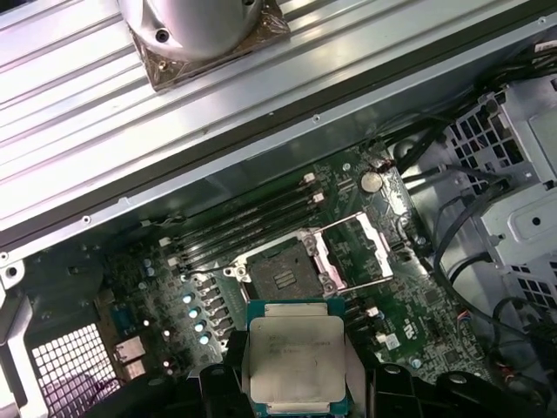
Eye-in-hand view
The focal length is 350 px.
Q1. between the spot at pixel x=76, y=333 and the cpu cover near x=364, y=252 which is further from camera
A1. The cpu cover near x=364, y=252

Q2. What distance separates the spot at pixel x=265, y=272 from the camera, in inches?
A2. 12.9 inches

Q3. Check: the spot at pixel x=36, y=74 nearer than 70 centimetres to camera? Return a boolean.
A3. True

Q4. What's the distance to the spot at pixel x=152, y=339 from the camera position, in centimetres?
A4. 32.7 centimetres

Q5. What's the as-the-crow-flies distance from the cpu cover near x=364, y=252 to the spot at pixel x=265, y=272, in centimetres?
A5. 9.6 centimetres

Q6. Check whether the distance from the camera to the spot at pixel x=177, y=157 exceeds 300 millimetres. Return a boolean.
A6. False

